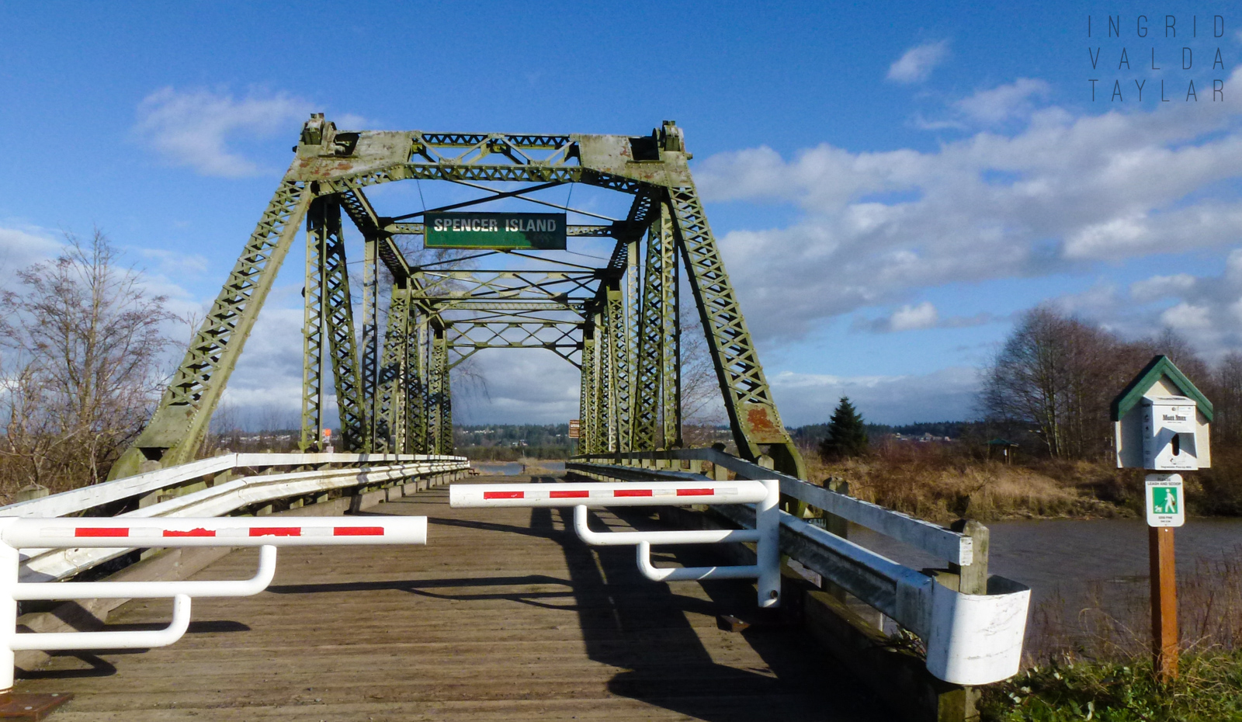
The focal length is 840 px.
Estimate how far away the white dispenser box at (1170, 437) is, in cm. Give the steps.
Edges: (1170, 395), (1170, 470)
Physical size ≈ 35.9 cm
Size in the image = 470 - 395 = 75 px
Depth = focal length × physical size / size in the image = 840 × 35.9 / 75 = 402.1 cm
